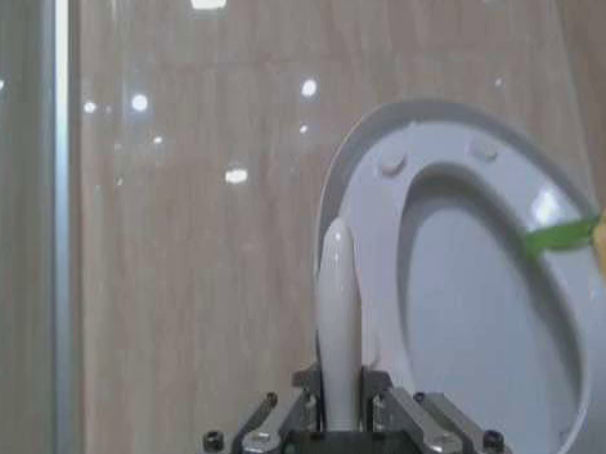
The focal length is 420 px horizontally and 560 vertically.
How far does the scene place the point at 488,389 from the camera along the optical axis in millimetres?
497

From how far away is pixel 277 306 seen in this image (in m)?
0.784

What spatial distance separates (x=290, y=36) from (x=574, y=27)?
651 millimetres

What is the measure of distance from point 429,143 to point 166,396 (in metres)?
0.544

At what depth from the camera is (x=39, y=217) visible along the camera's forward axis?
733 mm

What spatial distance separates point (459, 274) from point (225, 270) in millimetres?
437

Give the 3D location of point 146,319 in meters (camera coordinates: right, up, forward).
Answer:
(-0.285, -0.127, 0.764)

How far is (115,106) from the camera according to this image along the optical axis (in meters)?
0.847

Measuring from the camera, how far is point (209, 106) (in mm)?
872

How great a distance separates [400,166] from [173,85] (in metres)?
0.530

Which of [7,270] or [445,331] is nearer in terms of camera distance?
[445,331]

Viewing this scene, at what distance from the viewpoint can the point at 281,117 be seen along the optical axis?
34.64 inches

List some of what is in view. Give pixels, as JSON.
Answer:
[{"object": "toilet brush", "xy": [339, 326]}]

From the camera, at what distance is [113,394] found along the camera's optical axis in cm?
72.8

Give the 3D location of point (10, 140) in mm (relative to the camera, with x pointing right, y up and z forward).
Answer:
(-526, 116, 779)

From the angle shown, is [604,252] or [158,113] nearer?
[604,252]

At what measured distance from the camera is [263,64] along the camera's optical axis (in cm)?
90.8
